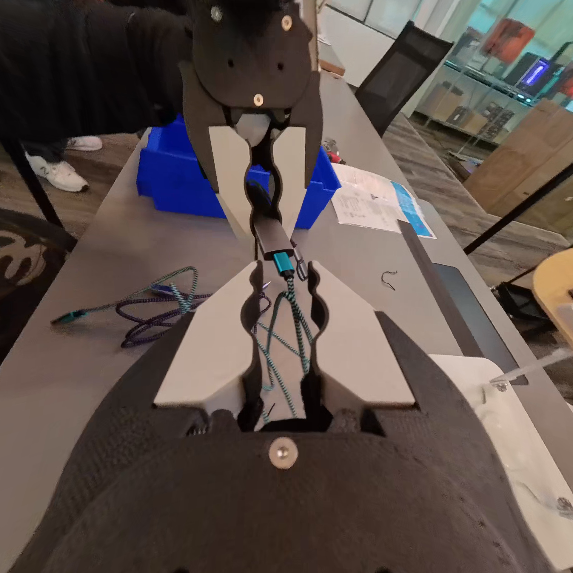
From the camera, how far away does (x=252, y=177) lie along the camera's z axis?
13.37 inches

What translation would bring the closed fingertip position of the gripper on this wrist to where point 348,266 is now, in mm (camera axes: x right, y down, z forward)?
(112, -21, 285)

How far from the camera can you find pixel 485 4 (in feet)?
11.177

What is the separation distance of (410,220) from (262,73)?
1.876 ft

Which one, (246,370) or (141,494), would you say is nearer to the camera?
(141,494)

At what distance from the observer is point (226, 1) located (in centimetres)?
13.1

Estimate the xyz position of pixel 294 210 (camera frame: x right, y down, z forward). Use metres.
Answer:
(0.007, -0.061, 0.192)

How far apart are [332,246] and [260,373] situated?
406 mm

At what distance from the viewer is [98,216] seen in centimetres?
33.4

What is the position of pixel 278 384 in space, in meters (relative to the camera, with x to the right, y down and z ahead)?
(-0.009, 0.114, 0.278)

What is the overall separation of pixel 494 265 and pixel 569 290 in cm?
242.3

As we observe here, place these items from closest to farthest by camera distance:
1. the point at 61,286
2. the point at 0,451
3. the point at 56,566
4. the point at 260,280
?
the point at 56,566
the point at 260,280
the point at 0,451
the point at 61,286

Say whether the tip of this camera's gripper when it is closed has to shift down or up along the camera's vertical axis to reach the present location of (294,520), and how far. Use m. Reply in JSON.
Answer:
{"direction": "down", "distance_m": 0.055}

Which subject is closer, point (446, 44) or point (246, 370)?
point (246, 370)

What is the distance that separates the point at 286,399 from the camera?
27.2cm

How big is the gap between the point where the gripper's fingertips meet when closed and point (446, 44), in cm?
157.3

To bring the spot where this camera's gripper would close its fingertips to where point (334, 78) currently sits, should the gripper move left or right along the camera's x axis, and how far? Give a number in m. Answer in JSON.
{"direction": "right", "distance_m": 0.274}

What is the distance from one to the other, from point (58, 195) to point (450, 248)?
1.678 m

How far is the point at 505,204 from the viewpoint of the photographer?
268.7 centimetres

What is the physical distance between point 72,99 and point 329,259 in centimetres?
36.3

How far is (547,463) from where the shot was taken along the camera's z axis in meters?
0.319

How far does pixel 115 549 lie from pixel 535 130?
3.785 meters

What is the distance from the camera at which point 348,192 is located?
59.9 centimetres

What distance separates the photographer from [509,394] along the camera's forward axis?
1.210 feet

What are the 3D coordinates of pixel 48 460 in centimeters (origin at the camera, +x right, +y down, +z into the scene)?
(-18.7, 13.7, 18.9)

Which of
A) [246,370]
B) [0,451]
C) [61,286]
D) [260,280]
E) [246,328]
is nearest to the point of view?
[246,370]

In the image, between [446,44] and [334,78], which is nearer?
[446,44]
